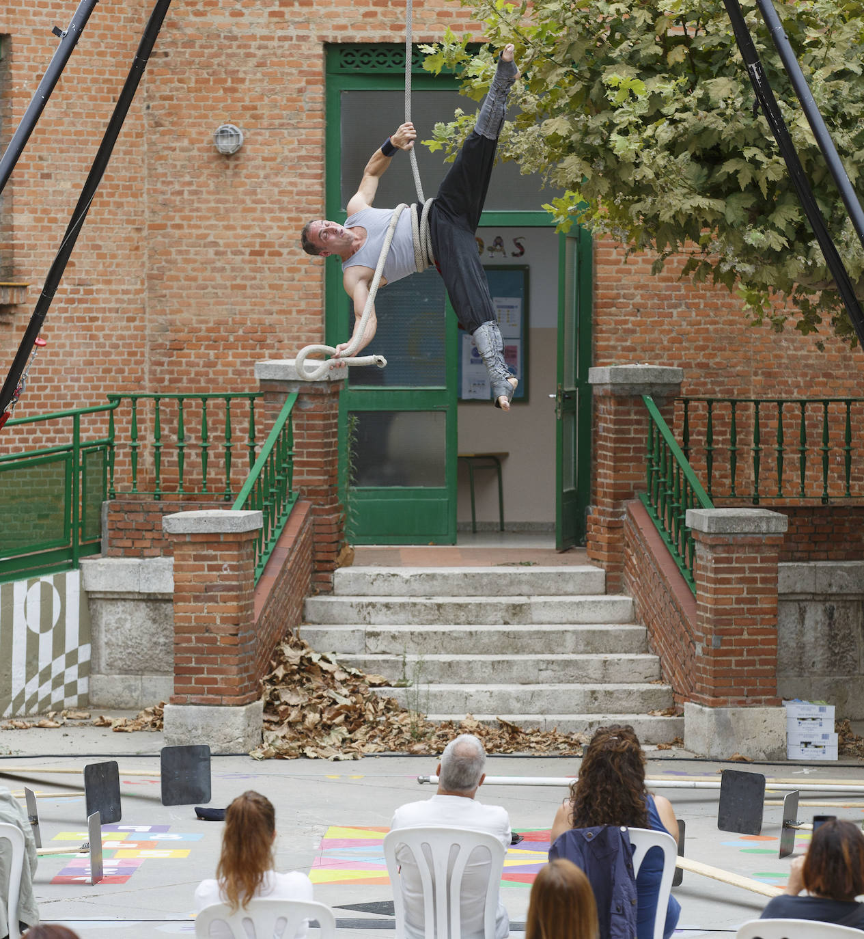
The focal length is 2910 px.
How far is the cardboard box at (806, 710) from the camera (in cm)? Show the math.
Endpoints: (783, 704), (835, 706)
Real size ≈ 34.1 cm
Size in pixels = √((835 − 783)² + (706 − 704)²) = 52 px
Distance from the camera = focal length × real size / size in pixels = 2910 × 34.1 / 52 = 1908.3 cm
